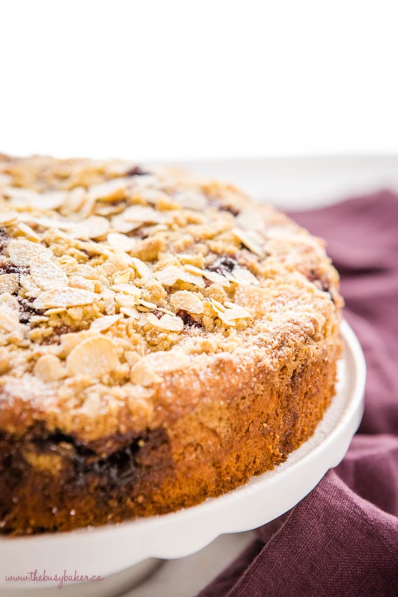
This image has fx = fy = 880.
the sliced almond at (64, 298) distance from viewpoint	26.7 cm
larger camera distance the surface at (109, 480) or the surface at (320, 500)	the surface at (320, 500)
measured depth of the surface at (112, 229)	32.2 cm
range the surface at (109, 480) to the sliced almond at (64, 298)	5.9 cm
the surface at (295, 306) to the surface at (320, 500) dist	6.3 cm
